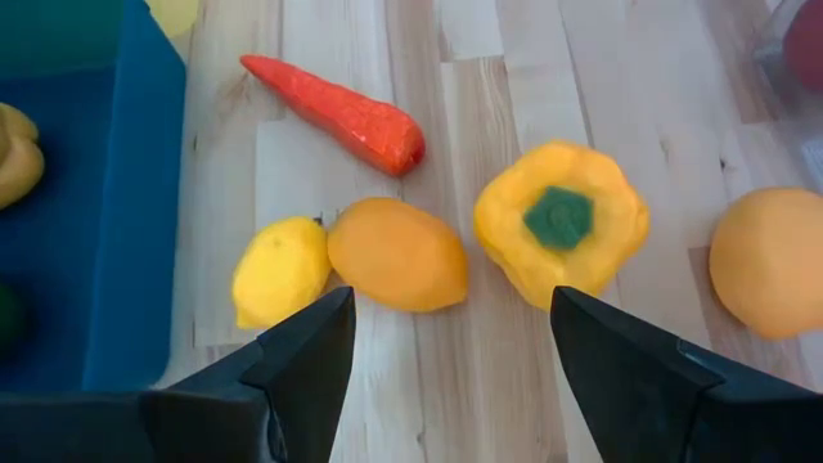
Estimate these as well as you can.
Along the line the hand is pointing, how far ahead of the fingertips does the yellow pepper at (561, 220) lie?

7.5 centimetres

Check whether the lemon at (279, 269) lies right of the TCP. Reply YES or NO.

NO

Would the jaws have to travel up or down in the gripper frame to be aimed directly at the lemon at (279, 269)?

down

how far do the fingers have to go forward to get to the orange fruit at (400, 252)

9.3 centimetres

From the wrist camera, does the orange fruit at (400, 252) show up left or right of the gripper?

left

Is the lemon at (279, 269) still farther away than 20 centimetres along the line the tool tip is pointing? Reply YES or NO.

NO

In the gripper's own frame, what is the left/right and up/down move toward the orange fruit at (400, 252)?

left by 1.8 centimetres, down by 2.2 centimetres

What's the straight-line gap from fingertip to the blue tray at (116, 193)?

20.0 centimetres

